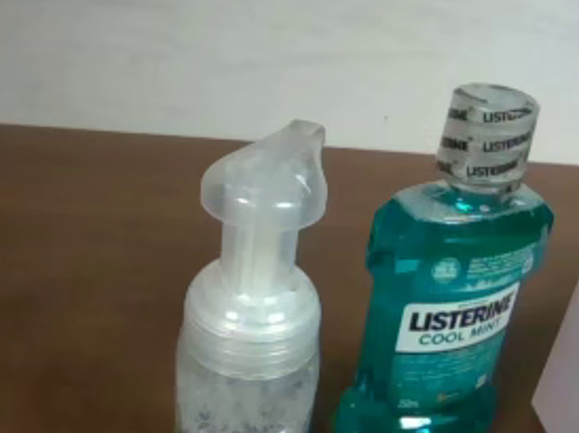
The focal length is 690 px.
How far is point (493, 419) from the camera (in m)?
0.32
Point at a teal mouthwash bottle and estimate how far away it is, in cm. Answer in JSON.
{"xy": [461, 229], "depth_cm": 24.7}
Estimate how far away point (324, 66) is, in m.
0.59
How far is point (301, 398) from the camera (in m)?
0.21
